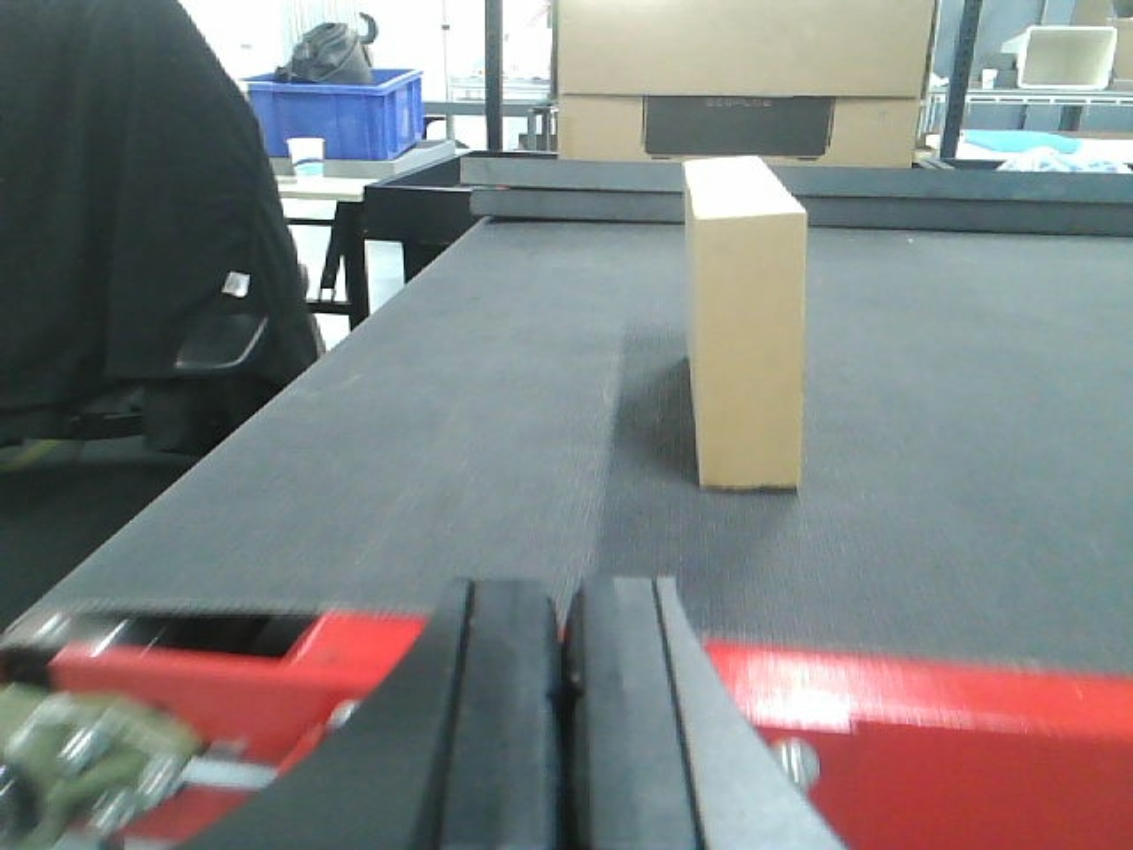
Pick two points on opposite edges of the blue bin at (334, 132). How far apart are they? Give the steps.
Real size: about 14.5 cm
Opposite edges: (334, 85), (334, 158)
Size in pixels = 158 - 85 = 73 px
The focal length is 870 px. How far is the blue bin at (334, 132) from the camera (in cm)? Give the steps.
Depth = focal length * real size / size in pixels = 870 * 14.5 / 73 = 172.8 cm
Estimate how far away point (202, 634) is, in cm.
34.5
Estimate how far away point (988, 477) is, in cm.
48.6
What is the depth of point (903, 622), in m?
0.36
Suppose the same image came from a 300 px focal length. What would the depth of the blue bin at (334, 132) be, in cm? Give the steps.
Depth = focal length * real size / size in pixels = 300 * 14.5 / 73 = 59.6 cm
